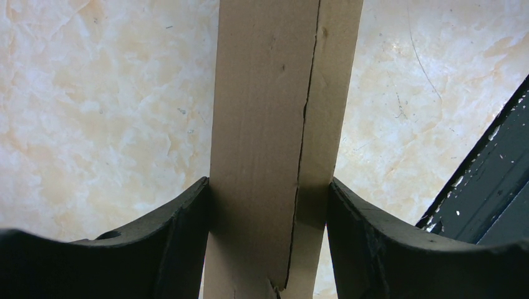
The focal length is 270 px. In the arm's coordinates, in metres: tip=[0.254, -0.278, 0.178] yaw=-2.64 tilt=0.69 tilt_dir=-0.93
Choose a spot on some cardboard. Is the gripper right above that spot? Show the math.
Cardboard: pixel (287, 40)
Where the gripper would land: (268, 184)
Offset right in the image ≈ 0.011 m
Offset up in the image ≈ 0.068 m
Image right, in the arm's axes = (cos(yaw), sin(yaw)) = (cos(-2.64), sin(-2.64)) = (-0.877, -0.481)
Image up, in the arm's axes = (-sin(yaw), cos(yaw)) = (0.481, -0.877)
Move = offset right × image right + offset up × image up = 0.011 × (-0.877, -0.481) + 0.068 × (0.481, -0.877) = (0.023, -0.065) m
Target = tip + move = (0.254, -0.278) + (0.023, -0.065) = (0.277, -0.343) m
Length of the move = √(0.023² + (-0.065)²) = 0.069 m
Lined up (within 0.02 m)? 0.069 ≥ 0.02, so no
